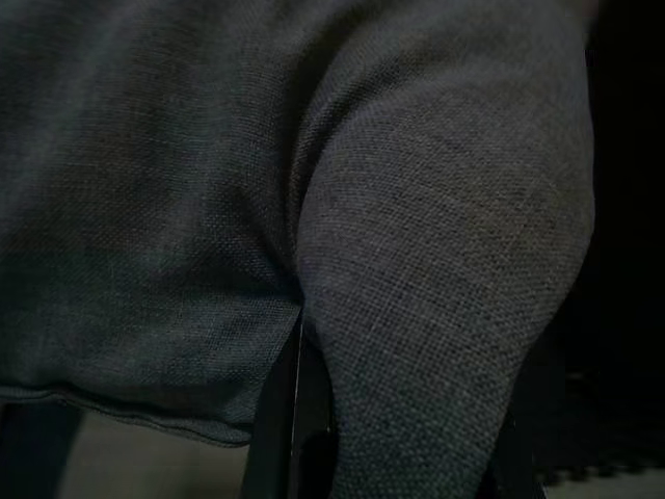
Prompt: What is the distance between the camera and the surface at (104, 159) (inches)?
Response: 4.0

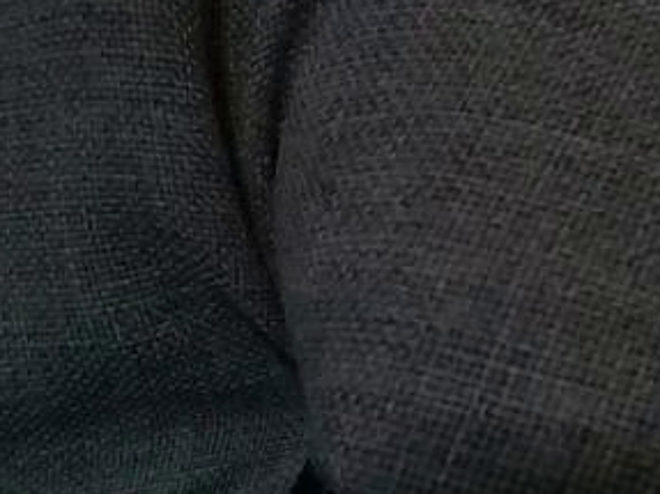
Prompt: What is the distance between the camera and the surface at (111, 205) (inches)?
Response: 3.6

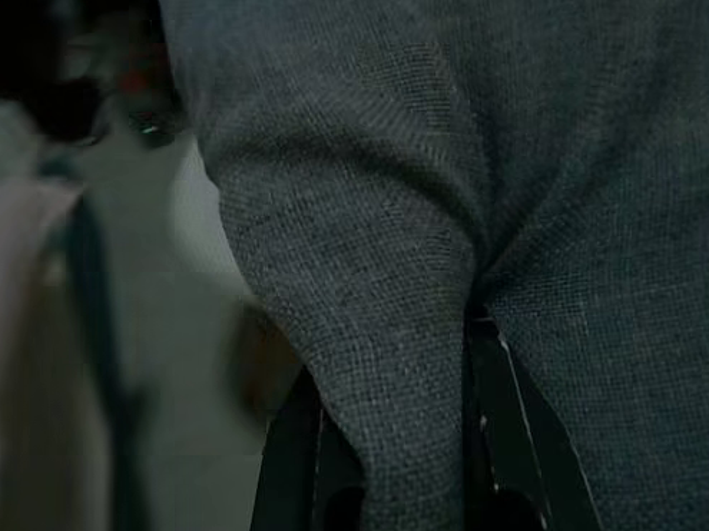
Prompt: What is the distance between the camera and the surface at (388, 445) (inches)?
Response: 2.7

